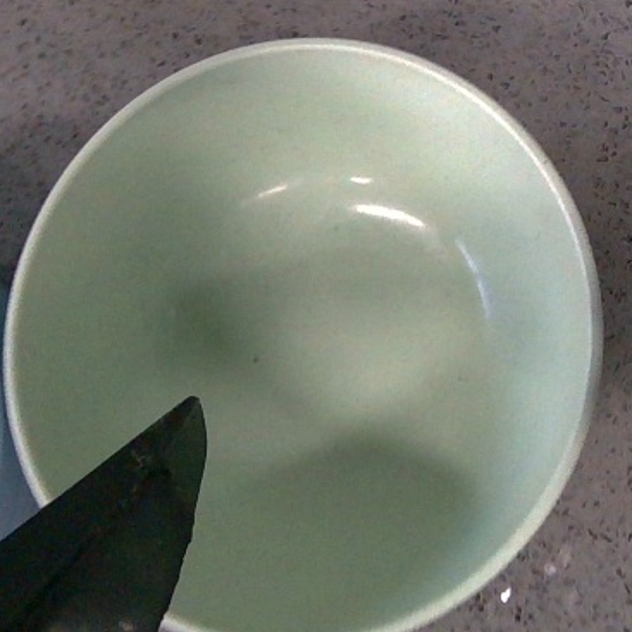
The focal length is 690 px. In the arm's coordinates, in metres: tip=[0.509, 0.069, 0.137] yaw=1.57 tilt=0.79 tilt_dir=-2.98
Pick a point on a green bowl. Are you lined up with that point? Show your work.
Green bowl: pixel (316, 240)
Spot straight below the gripper: (493, 426)
Error right in the image: about -0.050 m
Error up in the image: about 0.052 m
Image right, in the arm's axes = (cos(yaw), sin(yaw)) = (cos(1.57), sin(1.57)) = (0.001, 1.000)
Image up, in the arm's axes = (-sin(yaw), cos(yaw)) = (-1.000, 0.001)
Move = error right * image right + error up * image up = -0.050 * (0.001, 1.000) + 0.052 * (-1.000, 0.001) = (-0.052, -0.050) m
New position = tip + move = (0.509, 0.069) + (-0.052, -0.050) = (0.457, 0.019) m
Distance to move = sqrt((-0.052)^2 + (-0.050)^2) = 0.072 m
Lined up (within 0.02 m)? 0.072 >= 0.02, so no
